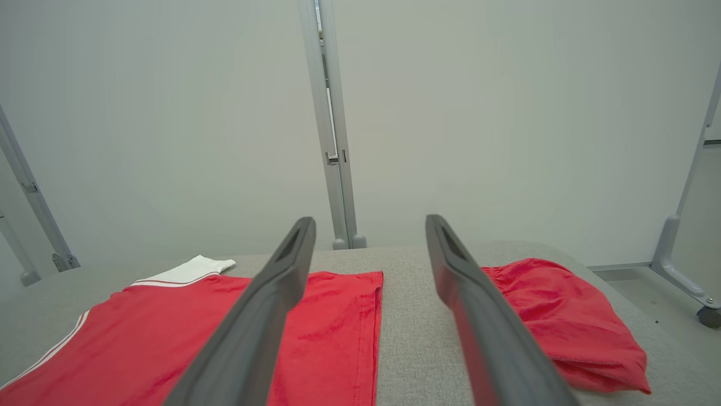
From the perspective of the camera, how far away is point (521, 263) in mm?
352

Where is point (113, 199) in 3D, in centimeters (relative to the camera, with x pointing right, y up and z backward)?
(-74.7, 0.2, -80.9)

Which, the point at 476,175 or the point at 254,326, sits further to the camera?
the point at 476,175

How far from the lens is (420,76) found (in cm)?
66.8

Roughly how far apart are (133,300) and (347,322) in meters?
0.330

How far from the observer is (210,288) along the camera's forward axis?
41.4 centimetres

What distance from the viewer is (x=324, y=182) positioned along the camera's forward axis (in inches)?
29.81

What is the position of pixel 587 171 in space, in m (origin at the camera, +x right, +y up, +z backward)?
(0.596, 0.078, -0.713)

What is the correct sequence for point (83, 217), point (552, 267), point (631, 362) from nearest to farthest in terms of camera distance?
1. point (631, 362)
2. point (552, 267)
3. point (83, 217)

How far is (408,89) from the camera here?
67.9 cm

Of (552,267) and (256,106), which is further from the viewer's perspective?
(256,106)

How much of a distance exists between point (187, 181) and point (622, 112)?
1.154m

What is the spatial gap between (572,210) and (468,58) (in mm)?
500

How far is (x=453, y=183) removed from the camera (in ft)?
2.456

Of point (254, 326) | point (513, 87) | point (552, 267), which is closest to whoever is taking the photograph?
point (254, 326)

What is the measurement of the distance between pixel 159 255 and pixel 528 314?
3.282ft

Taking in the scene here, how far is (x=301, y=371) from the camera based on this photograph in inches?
10.58

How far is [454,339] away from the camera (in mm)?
297

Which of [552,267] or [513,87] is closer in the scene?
[552,267]

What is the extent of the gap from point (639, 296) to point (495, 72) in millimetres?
763

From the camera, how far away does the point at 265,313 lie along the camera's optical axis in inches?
2.70

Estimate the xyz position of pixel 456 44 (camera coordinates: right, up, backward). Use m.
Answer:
(0.223, 0.365, -0.639)
